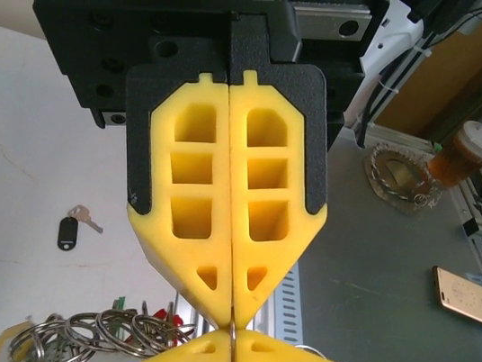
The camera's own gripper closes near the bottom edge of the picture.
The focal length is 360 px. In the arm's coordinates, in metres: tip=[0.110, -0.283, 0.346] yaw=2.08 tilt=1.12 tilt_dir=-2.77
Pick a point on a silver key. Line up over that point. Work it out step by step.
Silver key: at (80, 212)
Going straight down, the gripper lands at: (233, 347)
Gap right in the image ≈ -0.119 m
Gap up in the image ≈ 0.262 m
Image right, in the arm's axes = (cos(yaw), sin(yaw)) = (cos(2.08), sin(2.08)) = (-0.487, 0.873)
Image up, in the arm's axes = (-sin(yaw), cos(yaw)) = (-0.873, -0.487)
Move = gap right × image right + gap up × image up = -0.119 × (-0.487, 0.873) + 0.262 × (-0.873, -0.487) = (-0.171, -0.231) m
New position = tip + move = (0.110, -0.283) + (-0.171, -0.231) = (-0.061, -0.514) m
Length of the move = √((-0.171)² + (-0.231)²) = 0.287 m
Lined up already (within 0.02 m)? 0.287 ≥ 0.02, so no
